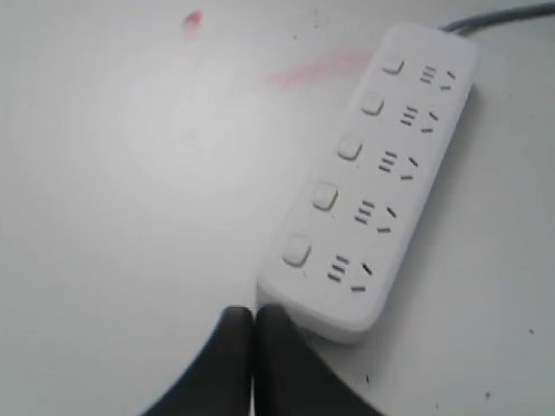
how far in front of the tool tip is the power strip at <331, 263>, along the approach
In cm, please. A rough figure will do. 18
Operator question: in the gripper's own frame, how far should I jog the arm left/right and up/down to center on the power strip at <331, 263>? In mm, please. right: 45, down: 59
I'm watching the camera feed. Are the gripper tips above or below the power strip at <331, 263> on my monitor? below
